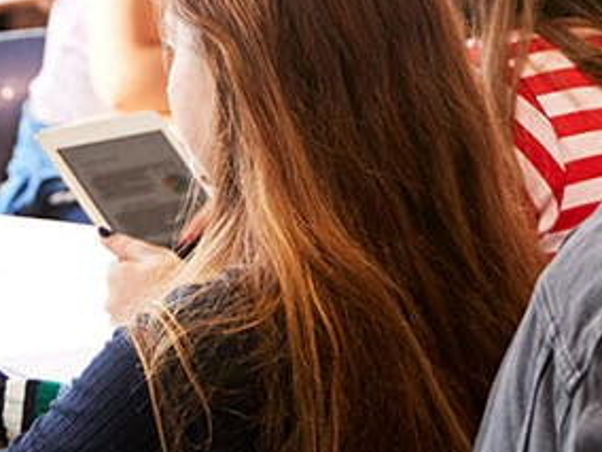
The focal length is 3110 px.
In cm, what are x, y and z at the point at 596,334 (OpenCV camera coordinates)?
(14, 5, 142)

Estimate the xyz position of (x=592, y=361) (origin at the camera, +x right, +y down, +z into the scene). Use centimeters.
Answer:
(13, 6, 142)

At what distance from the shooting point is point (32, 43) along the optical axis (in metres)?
4.46

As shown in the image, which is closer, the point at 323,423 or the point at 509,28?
the point at 323,423

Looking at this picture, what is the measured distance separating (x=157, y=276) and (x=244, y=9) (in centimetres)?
74

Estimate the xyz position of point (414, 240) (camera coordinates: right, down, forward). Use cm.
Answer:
(7, 1, 203)

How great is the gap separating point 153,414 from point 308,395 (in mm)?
99

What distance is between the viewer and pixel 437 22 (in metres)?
2.08

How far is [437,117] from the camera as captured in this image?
2042 mm

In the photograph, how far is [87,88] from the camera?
13.9ft

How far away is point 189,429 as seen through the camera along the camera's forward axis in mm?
1971

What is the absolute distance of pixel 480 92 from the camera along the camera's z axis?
2.09 m

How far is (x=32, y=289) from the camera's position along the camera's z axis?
3171mm

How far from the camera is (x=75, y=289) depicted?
316 centimetres

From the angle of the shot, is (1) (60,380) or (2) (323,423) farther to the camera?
(1) (60,380)

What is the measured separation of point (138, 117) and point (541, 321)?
1606mm

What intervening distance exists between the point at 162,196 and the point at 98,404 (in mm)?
1060

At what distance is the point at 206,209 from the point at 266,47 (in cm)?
12

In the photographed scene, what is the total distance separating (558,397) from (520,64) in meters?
1.47

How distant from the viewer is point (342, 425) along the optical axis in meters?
1.96
